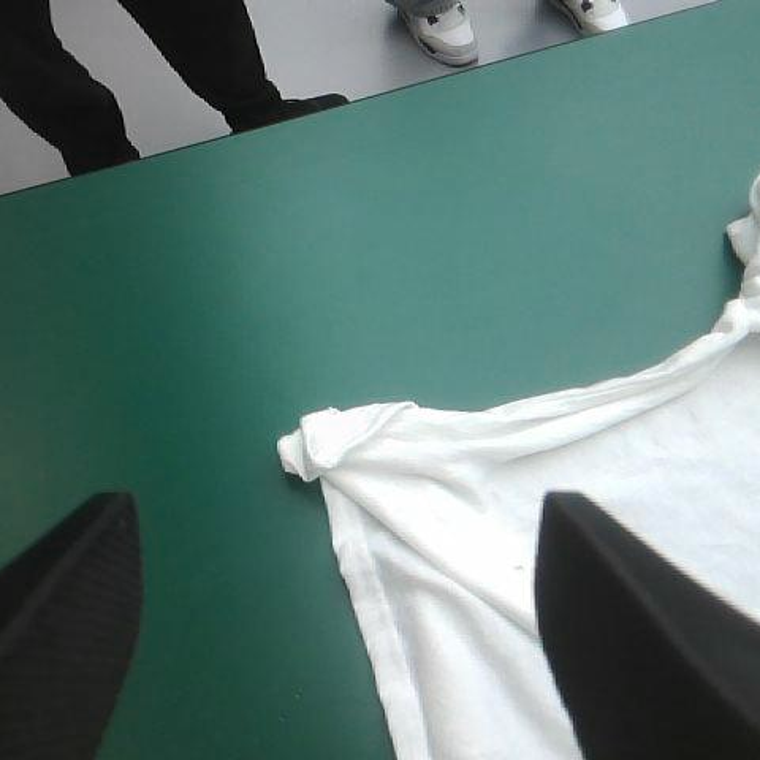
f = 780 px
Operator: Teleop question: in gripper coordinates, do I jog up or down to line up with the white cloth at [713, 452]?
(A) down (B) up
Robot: (A) down
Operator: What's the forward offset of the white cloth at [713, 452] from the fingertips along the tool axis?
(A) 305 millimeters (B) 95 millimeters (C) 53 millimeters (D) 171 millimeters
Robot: (A) 305 millimeters
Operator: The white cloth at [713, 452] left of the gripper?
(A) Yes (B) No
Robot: (B) No
